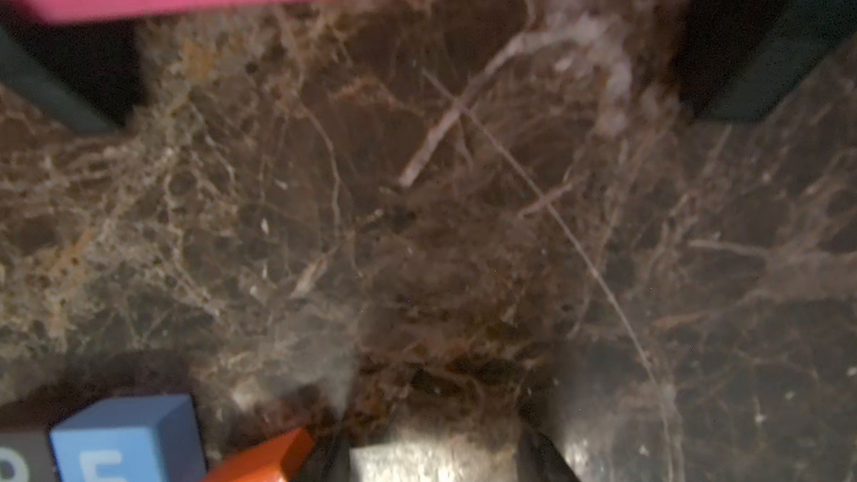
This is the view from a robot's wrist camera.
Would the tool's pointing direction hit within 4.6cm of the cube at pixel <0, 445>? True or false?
False.
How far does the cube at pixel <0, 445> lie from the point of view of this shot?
By my estimate, the cube at pixel <0, 445> is 9.7cm from the camera.
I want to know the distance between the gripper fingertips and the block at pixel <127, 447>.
Right now, the block at pixel <127, 447> is 7.6cm from the gripper tips.
